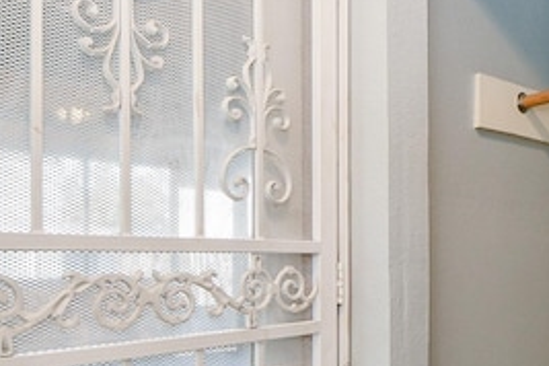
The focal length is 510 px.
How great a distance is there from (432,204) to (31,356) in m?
0.91

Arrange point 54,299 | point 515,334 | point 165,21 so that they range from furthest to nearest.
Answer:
point 515,334, point 165,21, point 54,299

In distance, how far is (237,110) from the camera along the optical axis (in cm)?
108

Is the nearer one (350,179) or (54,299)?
(54,299)

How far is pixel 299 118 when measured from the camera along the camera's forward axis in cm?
116

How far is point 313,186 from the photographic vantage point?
1147 mm

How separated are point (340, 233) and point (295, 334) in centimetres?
25

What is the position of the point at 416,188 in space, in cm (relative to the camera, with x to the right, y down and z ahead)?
(33, 1, 113)

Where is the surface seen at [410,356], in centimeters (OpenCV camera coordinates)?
(31, 39, 107)

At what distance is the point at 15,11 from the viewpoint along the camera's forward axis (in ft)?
3.08

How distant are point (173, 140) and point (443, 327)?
0.80m

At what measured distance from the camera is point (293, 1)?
119 cm

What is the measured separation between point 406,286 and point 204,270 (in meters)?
0.43

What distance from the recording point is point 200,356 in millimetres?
971

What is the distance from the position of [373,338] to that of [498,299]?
49 cm

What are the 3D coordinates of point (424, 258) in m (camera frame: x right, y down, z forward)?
(0.35, 0.18, 1.12)

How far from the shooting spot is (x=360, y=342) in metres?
1.11

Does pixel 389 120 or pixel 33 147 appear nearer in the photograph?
pixel 33 147

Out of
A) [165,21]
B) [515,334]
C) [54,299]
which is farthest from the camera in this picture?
[515,334]

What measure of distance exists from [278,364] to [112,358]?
0.33 m

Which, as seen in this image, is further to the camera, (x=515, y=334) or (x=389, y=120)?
(x=515, y=334)

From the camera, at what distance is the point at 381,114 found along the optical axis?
112cm

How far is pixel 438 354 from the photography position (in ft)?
4.01
